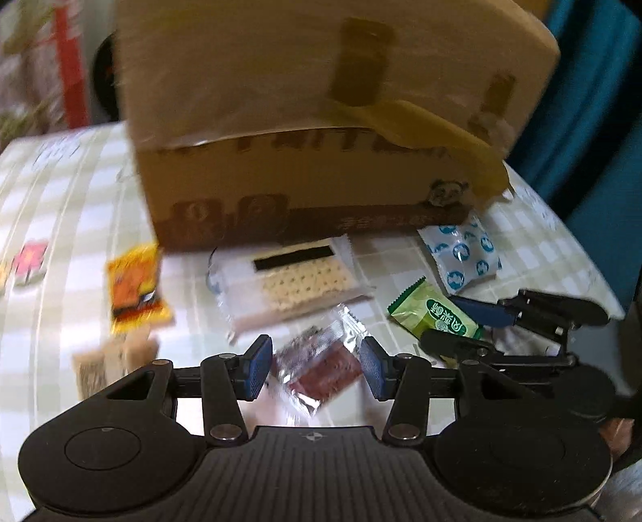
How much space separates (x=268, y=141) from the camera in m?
0.157

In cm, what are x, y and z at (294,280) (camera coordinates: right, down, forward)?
(-1.7, 1.3, 19.3)

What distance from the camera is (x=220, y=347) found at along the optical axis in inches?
6.77

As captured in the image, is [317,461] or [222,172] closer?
[317,461]

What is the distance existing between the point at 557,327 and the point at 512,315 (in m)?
0.038

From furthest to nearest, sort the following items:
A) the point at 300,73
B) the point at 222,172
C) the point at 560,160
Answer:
the point at 560,160 > the point at 222,172 > the point at 300,73

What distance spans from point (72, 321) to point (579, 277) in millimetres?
581

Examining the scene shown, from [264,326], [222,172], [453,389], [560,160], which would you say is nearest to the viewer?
[453,389]

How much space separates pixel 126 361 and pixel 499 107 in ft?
0.992

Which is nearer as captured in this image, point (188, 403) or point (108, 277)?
point (188, 403)

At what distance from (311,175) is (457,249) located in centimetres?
14.2

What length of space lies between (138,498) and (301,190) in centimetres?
18.3

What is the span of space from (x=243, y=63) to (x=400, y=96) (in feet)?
0.292

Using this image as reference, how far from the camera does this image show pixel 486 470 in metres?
0.043

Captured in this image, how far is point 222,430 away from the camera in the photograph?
0.059 metres

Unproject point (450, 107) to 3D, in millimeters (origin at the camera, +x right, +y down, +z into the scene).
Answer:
(83, -100, 165)

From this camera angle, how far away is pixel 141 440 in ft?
0.159

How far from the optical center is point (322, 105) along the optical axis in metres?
0.146

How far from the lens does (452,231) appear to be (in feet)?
0.825

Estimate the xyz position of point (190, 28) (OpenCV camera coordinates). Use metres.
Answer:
(-0.056, -0.102, 0.094)

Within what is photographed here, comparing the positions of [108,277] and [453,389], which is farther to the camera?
[108,277]

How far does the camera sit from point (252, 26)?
10.2 centimetres

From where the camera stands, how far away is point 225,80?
0.396 feet
